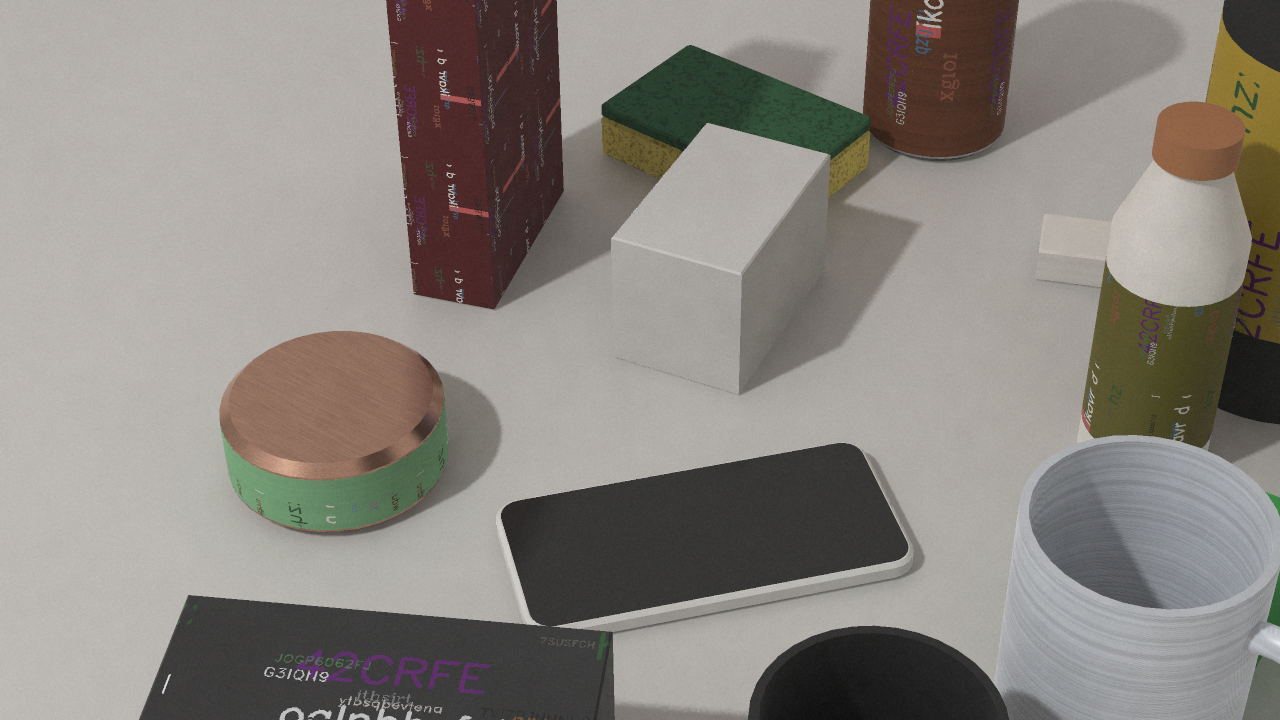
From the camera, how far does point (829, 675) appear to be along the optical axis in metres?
0.655

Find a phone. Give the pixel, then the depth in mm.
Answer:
(702,540), 802 mm

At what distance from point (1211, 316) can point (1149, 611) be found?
185 mm

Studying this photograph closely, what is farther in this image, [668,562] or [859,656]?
[668,562]

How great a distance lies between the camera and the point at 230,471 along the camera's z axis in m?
0.826

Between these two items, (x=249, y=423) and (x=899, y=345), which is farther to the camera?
(x=899, y=345)

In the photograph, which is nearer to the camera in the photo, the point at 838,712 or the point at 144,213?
the point at 838,712

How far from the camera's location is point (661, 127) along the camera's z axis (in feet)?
3.209

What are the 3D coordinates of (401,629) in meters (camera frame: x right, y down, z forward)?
(-0.074, 0.084, 0.681)

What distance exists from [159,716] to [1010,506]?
13.24 inches

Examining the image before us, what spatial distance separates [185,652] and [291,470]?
13.3 cm

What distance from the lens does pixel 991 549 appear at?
80.9 cm

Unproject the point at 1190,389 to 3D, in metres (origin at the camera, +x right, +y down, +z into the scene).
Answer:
(0.202, 0.011, 0.802)

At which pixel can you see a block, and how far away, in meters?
(1073, 250), 0.923 meters

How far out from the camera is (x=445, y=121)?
86.6cm

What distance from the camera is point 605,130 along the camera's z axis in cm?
99.9

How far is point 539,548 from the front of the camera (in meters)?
0.800

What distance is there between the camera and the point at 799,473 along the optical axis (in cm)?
83.0

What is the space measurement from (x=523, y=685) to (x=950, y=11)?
1.368 ft
